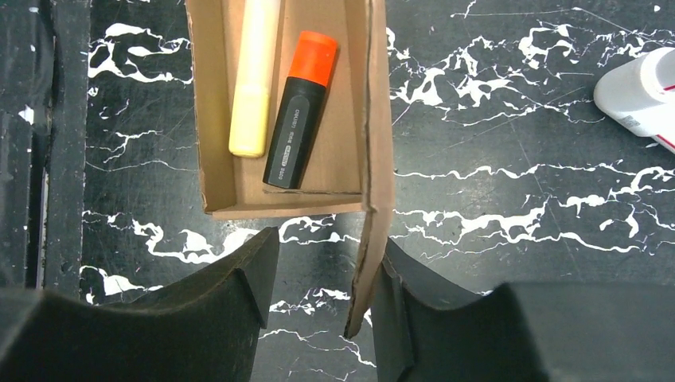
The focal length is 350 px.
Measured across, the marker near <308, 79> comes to 0.027 m.
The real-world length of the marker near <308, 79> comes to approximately 0.105 m.
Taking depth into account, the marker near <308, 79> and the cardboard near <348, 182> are 0.074 m apart.
